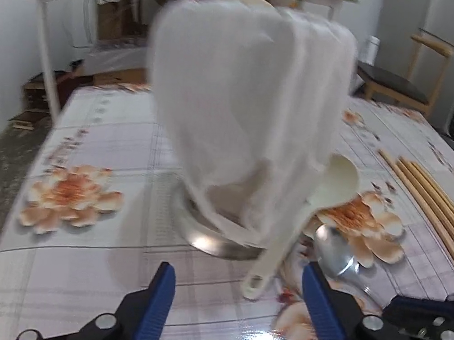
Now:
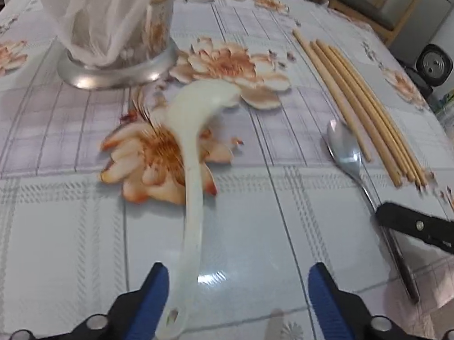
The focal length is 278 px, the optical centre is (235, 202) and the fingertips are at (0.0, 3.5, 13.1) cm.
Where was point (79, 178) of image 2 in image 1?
out of view
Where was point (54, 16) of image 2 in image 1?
[189, 177]
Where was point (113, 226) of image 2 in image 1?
out of view
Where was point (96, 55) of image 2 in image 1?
[249, 230]
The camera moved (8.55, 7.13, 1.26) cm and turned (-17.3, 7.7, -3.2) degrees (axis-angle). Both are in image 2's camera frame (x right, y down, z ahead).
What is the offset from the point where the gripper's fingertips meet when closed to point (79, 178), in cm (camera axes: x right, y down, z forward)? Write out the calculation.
Match in image 1: out of view, so can't triangulate
Depth ≈ 15.3 cm
Right of the camera ≈ -9.7 cm
Down from the camera ≈ -1.5 cm
Offset = (right, down, depth) - fingertips = (-9.7, -1.5, 15.3) - (0.0, 3.5, 13.1) = (-9.7, -5.0, 2.2) cm
If I closed now, would that point be between the fingertips? no
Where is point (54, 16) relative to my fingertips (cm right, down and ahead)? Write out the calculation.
Match in image 1: (189, 177)
Lens distortion: too large to triangulate
Depth ≈ 13.0 cm
Right of the camera ≈ -12.7 cm
Down from the camera ≈ -13.0 cm
Offset = (right, down, depth) - fingertips = (-12.7, -13.0, 13.0) - (0.0, 3.5, 13.1) = (-12.7, -16.5, -0.1) cm
If I closed now, would that point be between the fingertips? no
